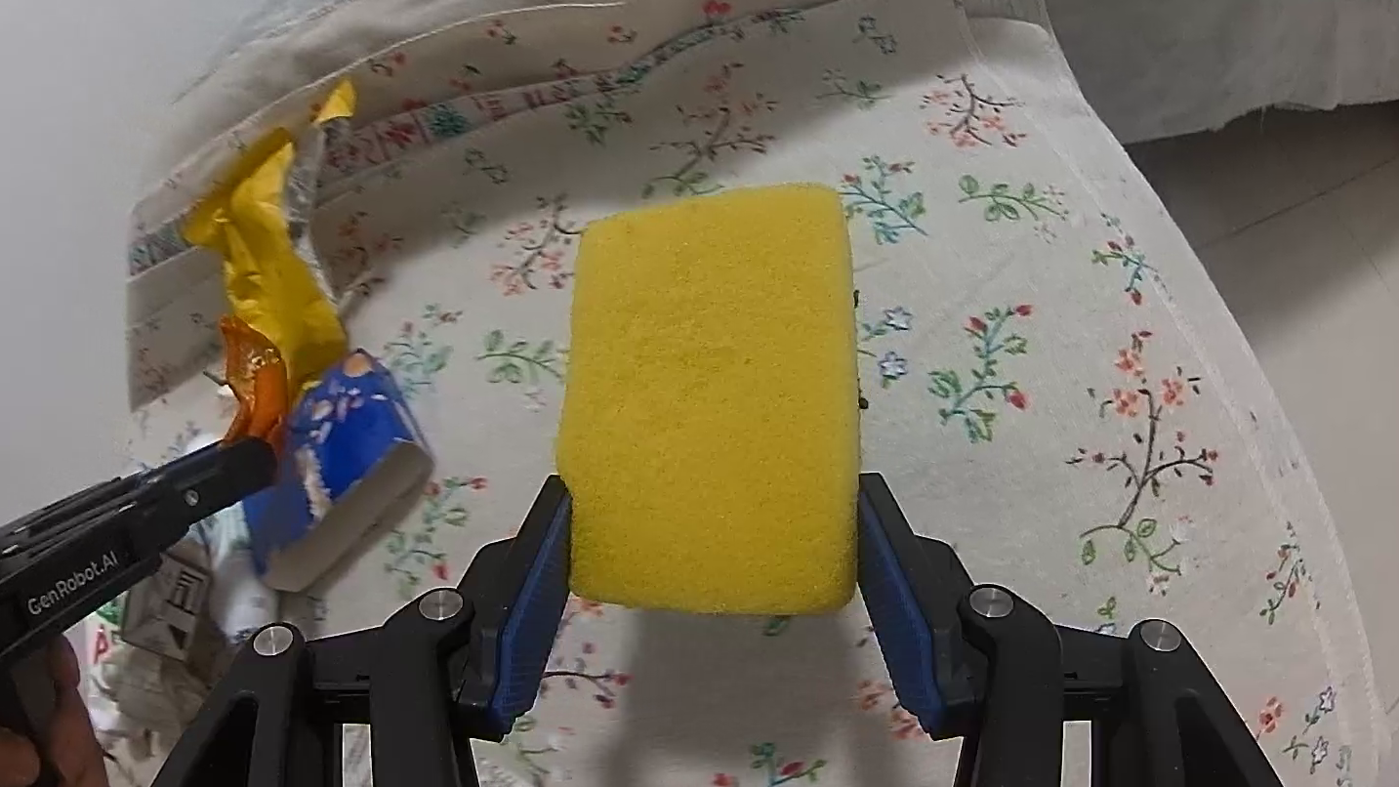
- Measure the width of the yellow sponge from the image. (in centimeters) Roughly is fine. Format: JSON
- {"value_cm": 6}
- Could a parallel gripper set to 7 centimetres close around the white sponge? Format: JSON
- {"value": null}
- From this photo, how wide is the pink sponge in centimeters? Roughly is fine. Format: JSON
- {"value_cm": null}
